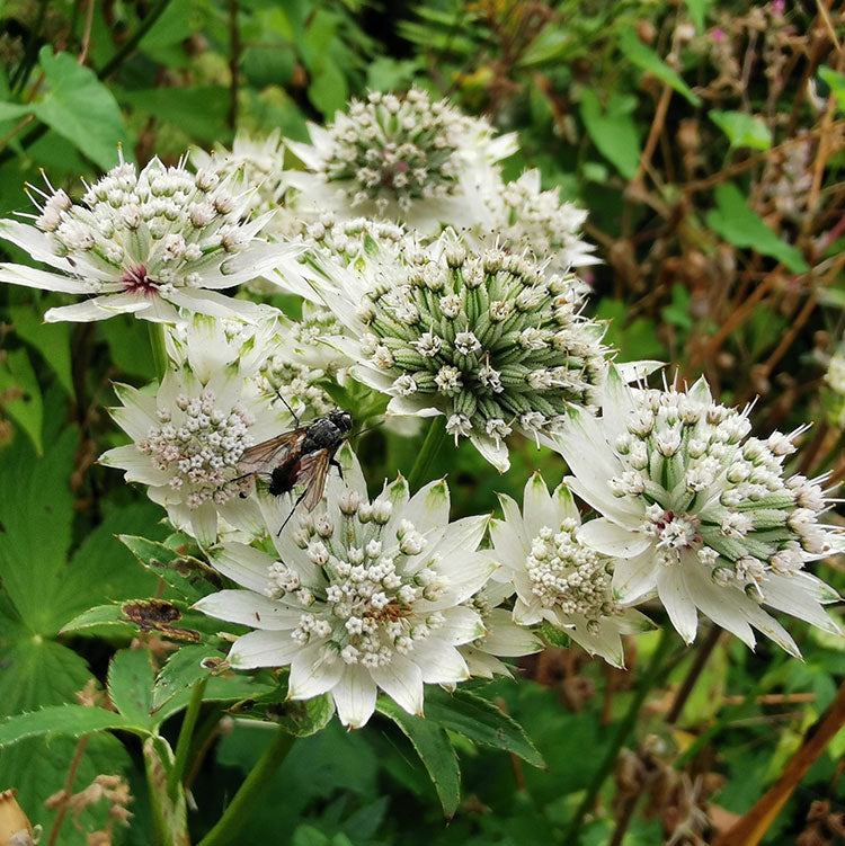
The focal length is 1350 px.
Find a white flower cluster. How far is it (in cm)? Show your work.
Location: (359, 595)
Endpoints: (199, 608), (488, 577)
Apparent span = sqrt((488 - 199)^2 + (608 - 577)^2) = 291 px
Real span: about 2.6 cm
Depth = focal length * real span / apparent span = 1350 * 2.6 / 291 = 12.1 cm
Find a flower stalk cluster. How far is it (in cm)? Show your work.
Location: (478, 344)
Endpoints: (329, 301), (602, 377)
Apparent span = sqrt((602 - 329)^2 + (377 - 301)^2) = 283 px
Real span: about 2.8 cm
Depth = focal length * real span / apparent span = 1350 * 2.8 / 283 = 13.4 cm
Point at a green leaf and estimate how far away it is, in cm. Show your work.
Location: (81, 108)
Endpoints: (41, 49), (116, 163)
Apparent span = sqrt((116 - 41)^2 + (163 - 49)^2) = 136 px
Real span: about 1.5 cm
Depth = focal length * real span / apparent span = 1350 * 1.5 / 136 = 14.9 cm
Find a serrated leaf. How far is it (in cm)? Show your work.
Location: (429, 751)
Endpoints: (385, 696), (460, 800)
Apparent span = sqrt((460 - 385)^2 + (800 - 696)^2) = 128 px
Real span: about 1.2 cm
Depth = focal length * real span / apparent span = 1350 * 1.2 / 128 = 12.7 cm
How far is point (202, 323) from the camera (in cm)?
13.2
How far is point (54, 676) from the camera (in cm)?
14.7
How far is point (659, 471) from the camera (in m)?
0.130
